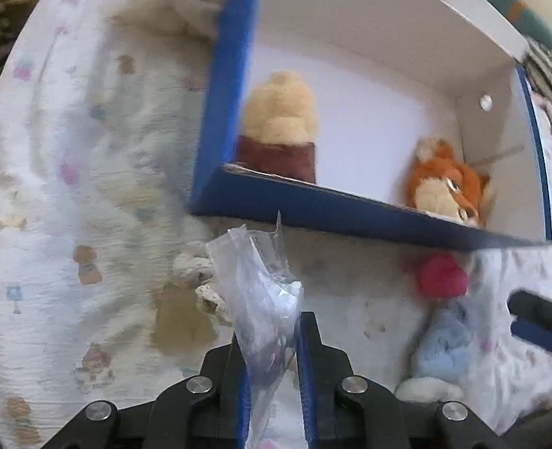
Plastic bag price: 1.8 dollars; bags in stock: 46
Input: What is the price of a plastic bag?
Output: A plastic bag costs 1.8 dollars.
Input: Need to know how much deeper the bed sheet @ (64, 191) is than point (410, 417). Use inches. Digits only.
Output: 5.2
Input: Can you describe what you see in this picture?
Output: Black gripper fingers, with a crumpled piece of translucent plastic at them, are over a patterned light-coloured cloth, beside a blue-rimmed white box with plush toys in it and more soft items lying outside it.
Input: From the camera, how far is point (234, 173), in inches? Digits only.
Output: 5.8
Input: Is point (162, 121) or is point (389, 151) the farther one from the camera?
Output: point (389, 151)
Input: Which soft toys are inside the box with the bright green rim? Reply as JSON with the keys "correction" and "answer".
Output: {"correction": "The box's rim is blue, not bright green.", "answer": "An orange and white plush toy and a tan and brown plush toy are inside it."}
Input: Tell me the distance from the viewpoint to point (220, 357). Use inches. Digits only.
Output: 3.4
